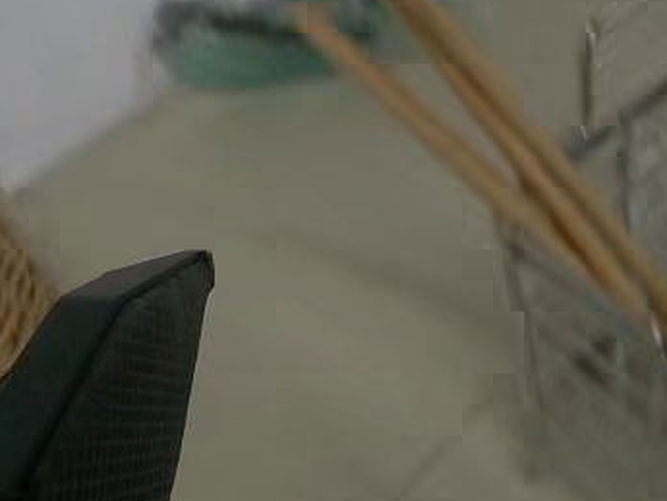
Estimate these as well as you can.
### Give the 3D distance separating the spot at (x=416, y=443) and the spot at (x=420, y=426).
0.8 cm

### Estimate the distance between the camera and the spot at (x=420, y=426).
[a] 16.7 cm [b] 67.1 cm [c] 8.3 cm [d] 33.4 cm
d

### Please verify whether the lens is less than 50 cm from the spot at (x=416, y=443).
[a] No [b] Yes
b

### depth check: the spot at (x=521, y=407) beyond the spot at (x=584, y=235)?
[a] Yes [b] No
a

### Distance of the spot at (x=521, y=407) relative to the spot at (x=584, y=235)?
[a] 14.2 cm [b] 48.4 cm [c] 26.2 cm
a

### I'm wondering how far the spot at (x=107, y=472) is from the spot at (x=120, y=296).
1.7 cm

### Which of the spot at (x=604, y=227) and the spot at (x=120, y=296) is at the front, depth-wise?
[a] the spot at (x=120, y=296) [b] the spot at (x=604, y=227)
a

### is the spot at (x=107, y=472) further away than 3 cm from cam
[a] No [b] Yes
b

